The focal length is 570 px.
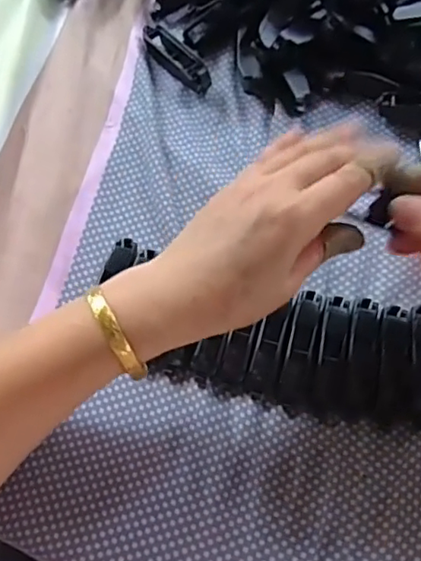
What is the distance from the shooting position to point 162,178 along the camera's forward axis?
16.54 inches

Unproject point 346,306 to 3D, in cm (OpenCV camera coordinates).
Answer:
(8.6, 1.8, 36.8)

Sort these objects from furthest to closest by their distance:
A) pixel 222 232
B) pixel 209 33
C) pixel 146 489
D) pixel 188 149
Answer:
pixel 209 33 → pixel 188 149 → pixel 146 489 → pixel 222 232

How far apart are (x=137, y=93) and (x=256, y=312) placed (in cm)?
24.5

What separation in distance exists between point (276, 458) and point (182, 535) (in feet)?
0.23

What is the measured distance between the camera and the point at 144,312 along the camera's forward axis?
0.903 feet

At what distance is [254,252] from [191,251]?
31 mm

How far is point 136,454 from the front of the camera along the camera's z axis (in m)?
0.34

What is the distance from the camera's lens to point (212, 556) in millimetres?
311

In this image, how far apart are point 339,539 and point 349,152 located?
0.689ft

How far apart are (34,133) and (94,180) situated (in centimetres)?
6.6

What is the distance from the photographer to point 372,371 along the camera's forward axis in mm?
348

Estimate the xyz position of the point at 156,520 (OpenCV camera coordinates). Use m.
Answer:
(-0.031, 0.138, 0.320)

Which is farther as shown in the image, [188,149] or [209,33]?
[209,33]

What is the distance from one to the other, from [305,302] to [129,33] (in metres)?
0.28

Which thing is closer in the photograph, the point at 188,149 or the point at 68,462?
the point at 68,462

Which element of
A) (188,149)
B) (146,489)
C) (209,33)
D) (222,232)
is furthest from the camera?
(209,33)

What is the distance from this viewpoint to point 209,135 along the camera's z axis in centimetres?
44.2

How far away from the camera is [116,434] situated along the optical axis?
343mm

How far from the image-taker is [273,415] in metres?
0.35

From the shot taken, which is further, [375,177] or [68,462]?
[68,462]

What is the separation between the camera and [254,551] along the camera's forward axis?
1.025 ft

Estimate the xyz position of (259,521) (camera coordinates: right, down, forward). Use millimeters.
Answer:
(28, 138, 320)
